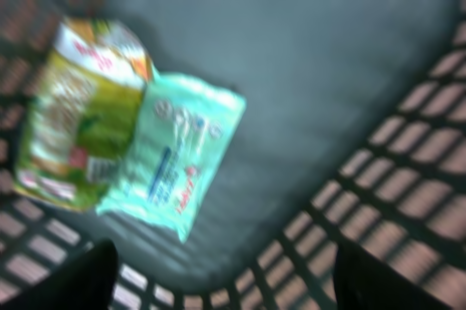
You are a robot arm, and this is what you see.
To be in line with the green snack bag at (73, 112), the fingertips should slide 10.5 cm to the left.
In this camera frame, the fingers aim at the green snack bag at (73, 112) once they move up.
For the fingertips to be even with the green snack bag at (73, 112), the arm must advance 12.1 cm.
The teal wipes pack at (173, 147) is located 13.8 cm from the end effector's fingertips.
